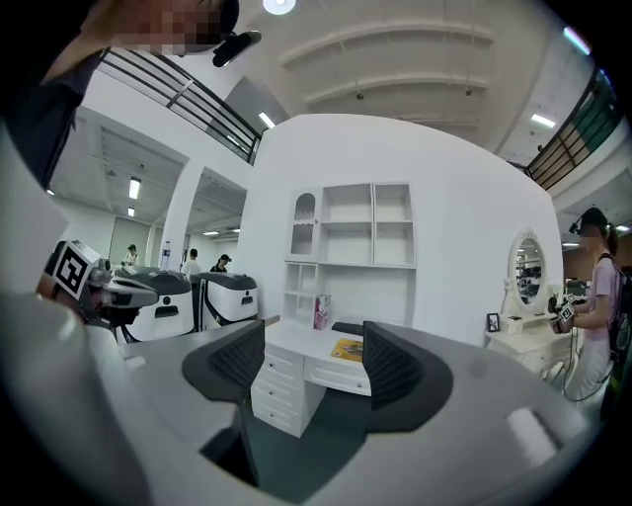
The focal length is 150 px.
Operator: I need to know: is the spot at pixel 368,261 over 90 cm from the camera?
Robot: yes
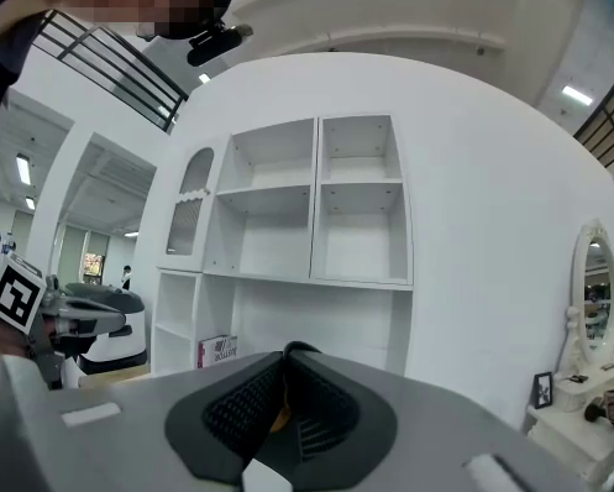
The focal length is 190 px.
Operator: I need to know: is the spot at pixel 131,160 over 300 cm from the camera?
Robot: no
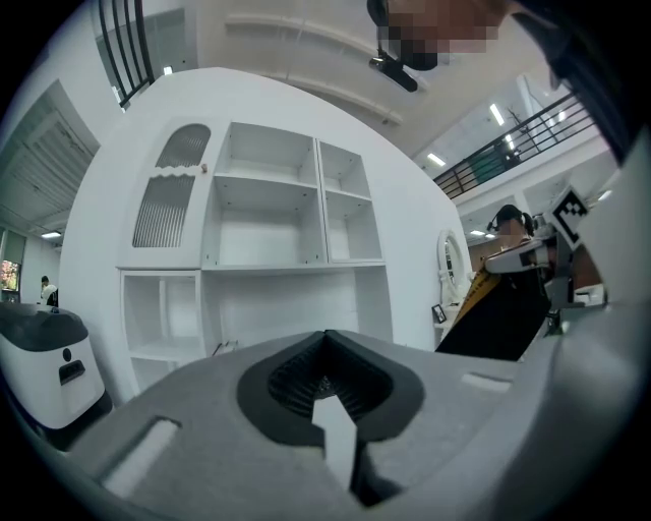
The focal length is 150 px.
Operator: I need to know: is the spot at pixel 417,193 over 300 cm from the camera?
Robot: no
